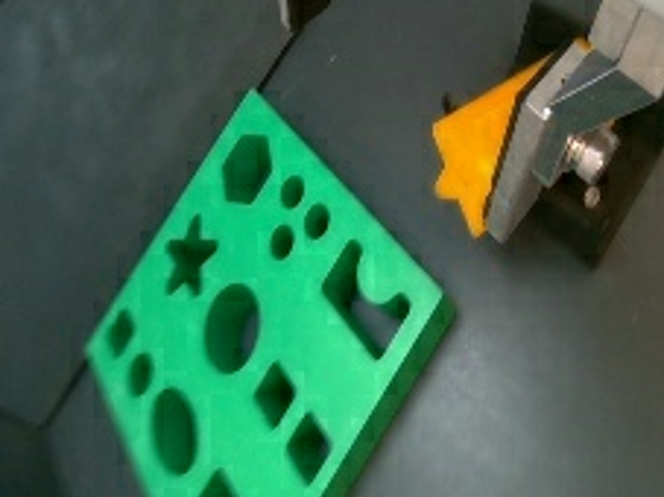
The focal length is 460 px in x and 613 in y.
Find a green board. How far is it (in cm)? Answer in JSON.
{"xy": [267, 337], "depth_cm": 34.3}
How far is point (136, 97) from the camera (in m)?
0.443
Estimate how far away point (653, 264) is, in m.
0.308
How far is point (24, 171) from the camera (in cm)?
42.4
